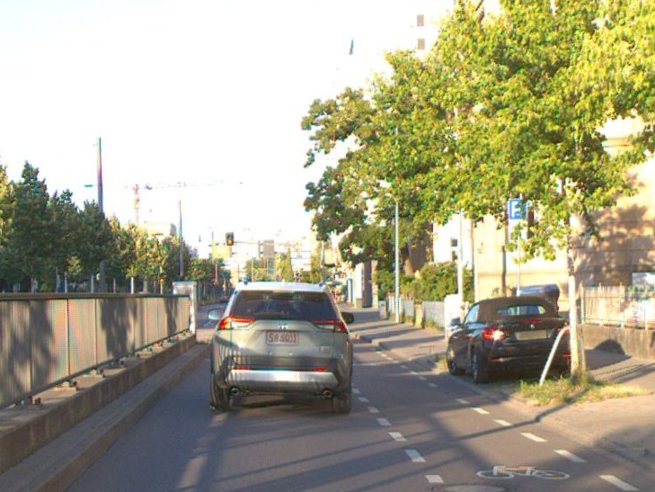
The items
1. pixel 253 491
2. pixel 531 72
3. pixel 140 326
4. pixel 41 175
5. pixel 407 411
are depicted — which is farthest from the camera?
pixel 41 175

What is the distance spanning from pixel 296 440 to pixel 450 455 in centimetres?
197

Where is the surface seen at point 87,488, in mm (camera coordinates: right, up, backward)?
(-1858, -1791, -11168)

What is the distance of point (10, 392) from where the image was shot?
1198cm

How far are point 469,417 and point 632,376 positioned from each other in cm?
579

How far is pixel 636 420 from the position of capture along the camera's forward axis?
1649 cm

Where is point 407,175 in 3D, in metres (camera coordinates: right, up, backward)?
(1.76, 1.46, -32.00)

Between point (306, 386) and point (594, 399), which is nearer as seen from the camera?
point (306, 386)

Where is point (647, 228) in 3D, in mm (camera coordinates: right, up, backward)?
(9320, 475, -42494)

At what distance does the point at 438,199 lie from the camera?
30.7 metres

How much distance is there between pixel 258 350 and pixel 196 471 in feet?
18.0

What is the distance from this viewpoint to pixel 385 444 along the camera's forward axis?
48.1 ft

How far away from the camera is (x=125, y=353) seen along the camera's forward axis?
2118 centimetres

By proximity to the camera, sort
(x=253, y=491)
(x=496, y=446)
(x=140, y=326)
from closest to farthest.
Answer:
(x=253, y=491)
(x=496, y=446)
(x=140, y=326)

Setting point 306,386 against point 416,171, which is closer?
point 306,386

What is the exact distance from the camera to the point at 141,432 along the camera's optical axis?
1559cm

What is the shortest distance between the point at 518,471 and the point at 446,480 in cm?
83

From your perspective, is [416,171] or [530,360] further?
[416,171]

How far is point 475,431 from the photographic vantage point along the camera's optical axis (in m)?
16.3

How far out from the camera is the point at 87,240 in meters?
67.2

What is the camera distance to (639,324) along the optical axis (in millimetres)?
30718

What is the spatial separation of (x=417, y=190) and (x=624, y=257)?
13.0 metres

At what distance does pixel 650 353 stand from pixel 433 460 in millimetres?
16302
